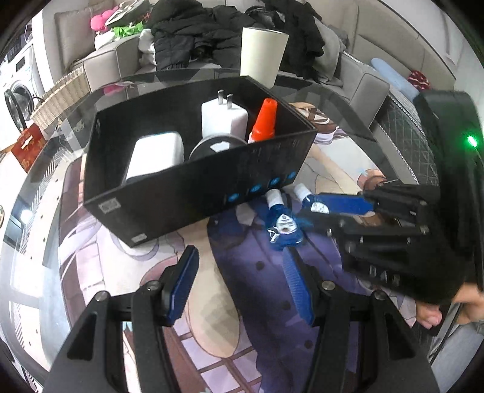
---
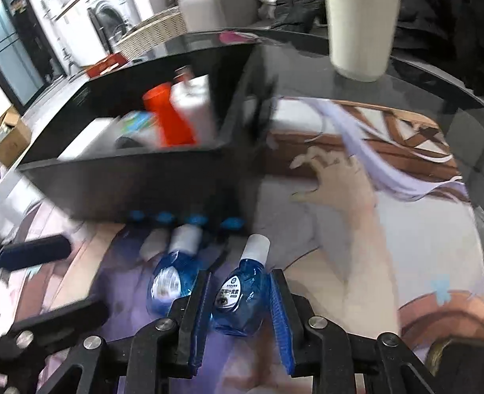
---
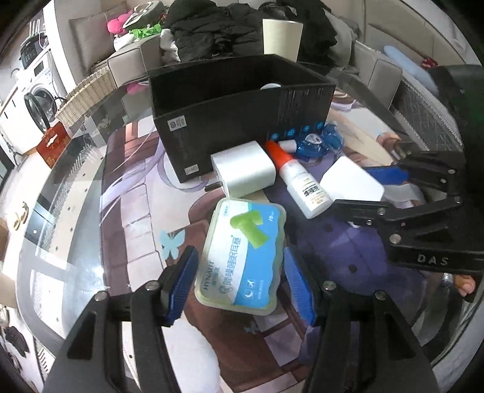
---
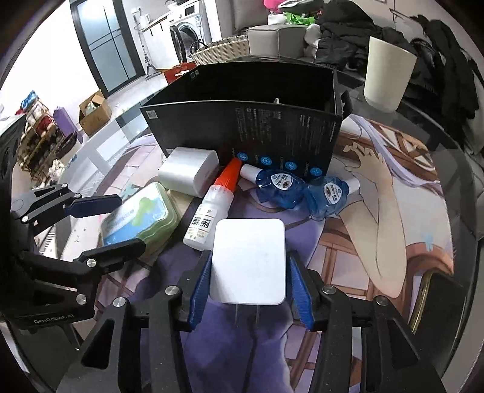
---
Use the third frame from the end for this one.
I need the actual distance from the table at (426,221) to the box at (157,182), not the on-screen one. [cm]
16.9
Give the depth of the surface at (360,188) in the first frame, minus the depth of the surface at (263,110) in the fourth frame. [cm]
9.6
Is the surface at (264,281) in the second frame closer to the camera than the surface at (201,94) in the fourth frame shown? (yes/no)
Yes.
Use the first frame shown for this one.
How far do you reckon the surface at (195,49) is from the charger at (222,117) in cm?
69.3
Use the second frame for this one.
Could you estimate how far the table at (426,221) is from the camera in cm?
13.0
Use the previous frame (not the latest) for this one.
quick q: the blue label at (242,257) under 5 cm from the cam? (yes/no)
No.
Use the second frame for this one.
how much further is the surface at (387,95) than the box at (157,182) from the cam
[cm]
11.1
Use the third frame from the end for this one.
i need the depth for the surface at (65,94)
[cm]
181.0
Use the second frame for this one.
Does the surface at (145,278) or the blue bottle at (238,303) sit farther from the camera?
surface at (145,278)
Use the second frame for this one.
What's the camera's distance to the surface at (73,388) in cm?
4.1
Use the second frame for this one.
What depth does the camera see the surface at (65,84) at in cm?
208.4
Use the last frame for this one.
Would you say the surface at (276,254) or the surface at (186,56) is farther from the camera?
surface at (186,56)
